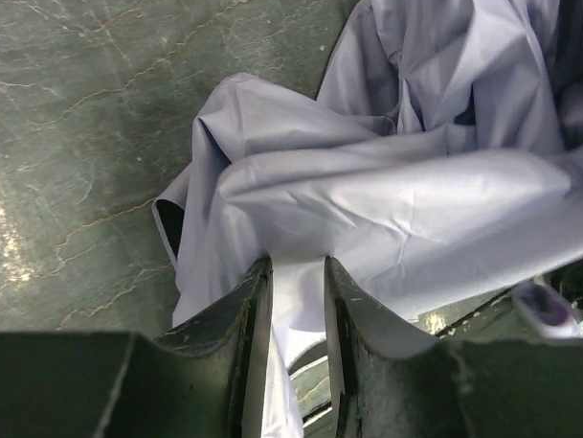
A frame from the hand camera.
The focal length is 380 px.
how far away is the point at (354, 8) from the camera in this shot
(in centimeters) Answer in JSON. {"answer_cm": 21.7}
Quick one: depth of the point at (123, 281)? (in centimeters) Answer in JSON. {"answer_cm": 17.7}
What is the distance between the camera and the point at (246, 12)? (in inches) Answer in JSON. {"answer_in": 7.4}
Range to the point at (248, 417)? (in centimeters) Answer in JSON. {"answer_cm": 8.1}
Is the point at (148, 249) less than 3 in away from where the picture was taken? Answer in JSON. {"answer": false}
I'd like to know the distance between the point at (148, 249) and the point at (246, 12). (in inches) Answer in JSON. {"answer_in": 5.0}
